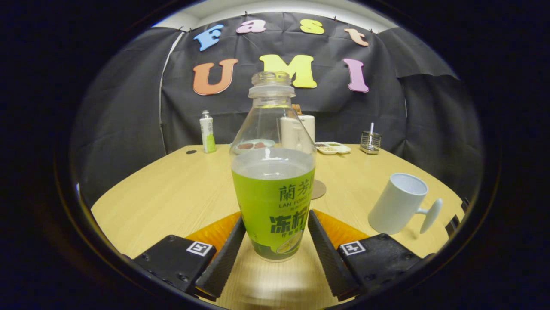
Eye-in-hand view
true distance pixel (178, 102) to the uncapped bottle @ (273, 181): 920 mm
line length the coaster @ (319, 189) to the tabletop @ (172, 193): 320 mm
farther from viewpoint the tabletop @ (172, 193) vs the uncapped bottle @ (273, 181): the tabletop
